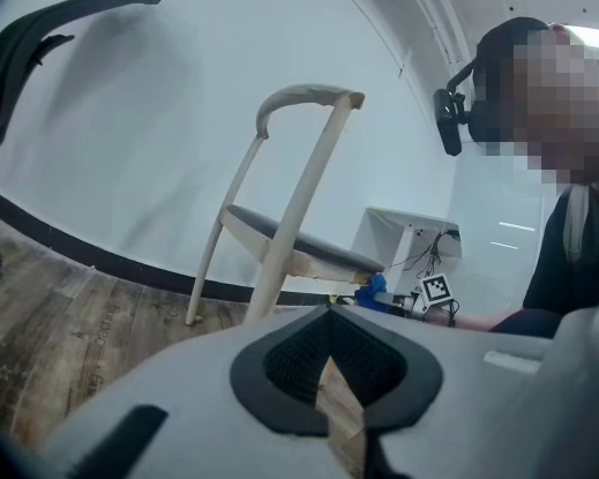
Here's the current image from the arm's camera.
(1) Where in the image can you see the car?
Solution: I'd need a view that shows the car, and this one doesn't.
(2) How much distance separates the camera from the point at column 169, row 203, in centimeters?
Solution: I'd say 57.4 centimetres.
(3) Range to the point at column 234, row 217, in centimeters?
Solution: Looks like 39.7 centimetres.
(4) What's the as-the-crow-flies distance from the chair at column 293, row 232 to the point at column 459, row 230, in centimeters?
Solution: Estimated: 102.9 centimetres.
